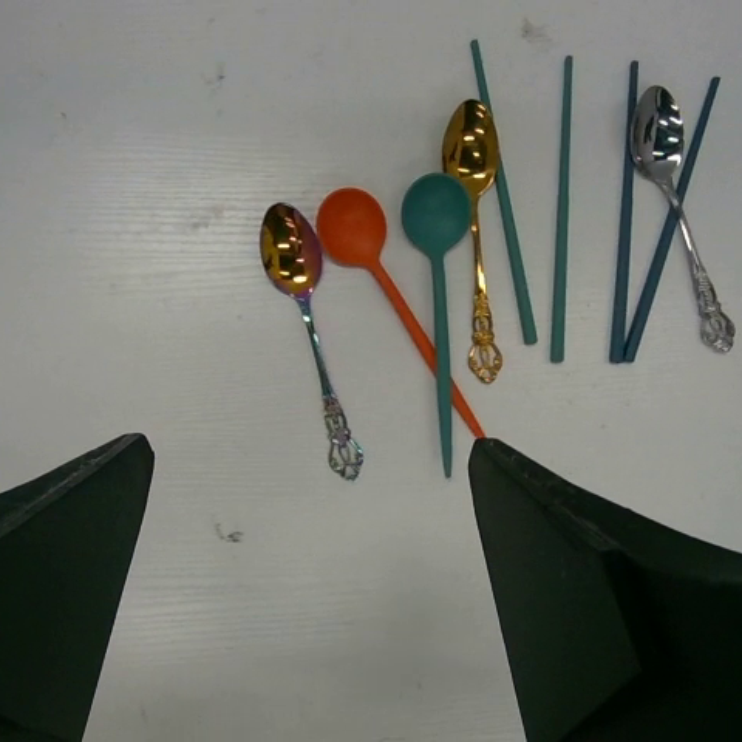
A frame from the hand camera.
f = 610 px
Would nudging the teal spoon seen at (438, 217) rightward in the camera's view give it more room from the silver spoon seen at (659, 132)?
A: yes
B: no

B: no

Seen from the camera, does reaching the iridescent spoon seen at (292, 257) from its right put the hand between the silver spoon seen at (659, 132) and the iridescent spoon seen at (292, 257)?
A: yes
B: no

A: yes

Panning a tight window horizontally from the iridescent spoon seen at (292, 257) toward the teal spoon seen at (438, 217): is that a pan to the left or right?
A: right
B: left

A: right

As the camera sees it, are both 'the gripper isn't right of the gold spoon seen at (469, 149)' and 'the gold spoon seen at (469, 149) isn't left of the gripper' true?
A: yes
B: no

A: yes

Which side of the frame, left or right, would you cut away to lose the orange spoon seen at (356, 232) while keeping the gold spoon seen at (469, 149)?
A: right
B: left

B: left

